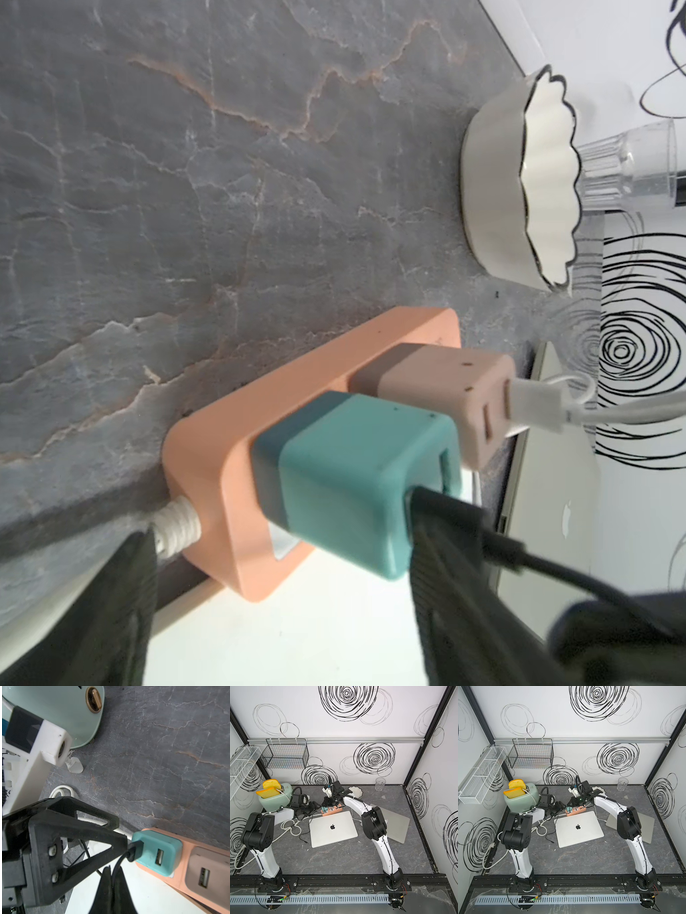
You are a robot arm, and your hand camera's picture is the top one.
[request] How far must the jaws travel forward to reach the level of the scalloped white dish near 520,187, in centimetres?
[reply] 20 cm
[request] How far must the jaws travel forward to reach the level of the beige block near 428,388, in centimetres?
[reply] 5 cm
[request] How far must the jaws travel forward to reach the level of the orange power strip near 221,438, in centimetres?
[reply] 4 cm
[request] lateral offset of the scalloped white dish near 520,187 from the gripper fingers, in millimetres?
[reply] right by 140 mm
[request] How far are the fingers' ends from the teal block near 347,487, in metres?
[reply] 0.02 m
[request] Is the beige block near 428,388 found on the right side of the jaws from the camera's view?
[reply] yes
